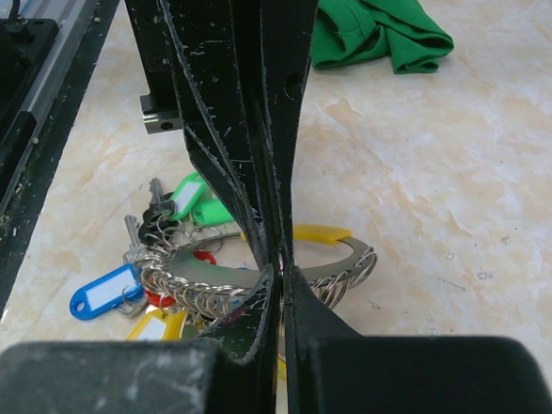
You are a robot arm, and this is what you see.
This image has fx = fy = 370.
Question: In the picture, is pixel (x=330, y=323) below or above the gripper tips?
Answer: Below

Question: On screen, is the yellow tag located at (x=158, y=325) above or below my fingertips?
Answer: Below

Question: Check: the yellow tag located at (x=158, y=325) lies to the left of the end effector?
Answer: Yes

